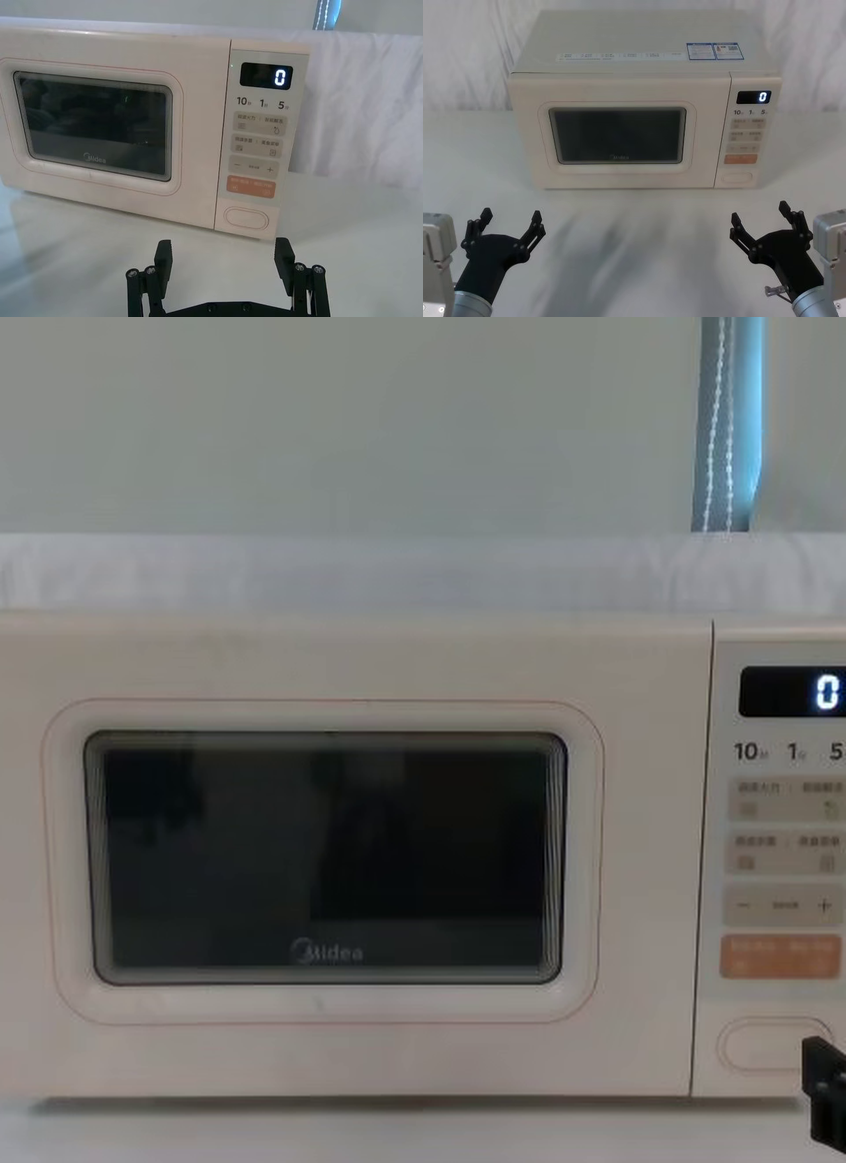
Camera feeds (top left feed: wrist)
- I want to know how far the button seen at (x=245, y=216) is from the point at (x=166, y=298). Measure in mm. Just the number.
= 134
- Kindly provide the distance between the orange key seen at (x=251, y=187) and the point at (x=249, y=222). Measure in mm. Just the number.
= 52
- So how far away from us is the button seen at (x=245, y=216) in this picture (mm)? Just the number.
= 336
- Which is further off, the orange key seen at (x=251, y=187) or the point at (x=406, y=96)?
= point at (x=406, y=96)
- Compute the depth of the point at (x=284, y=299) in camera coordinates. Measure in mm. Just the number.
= 276
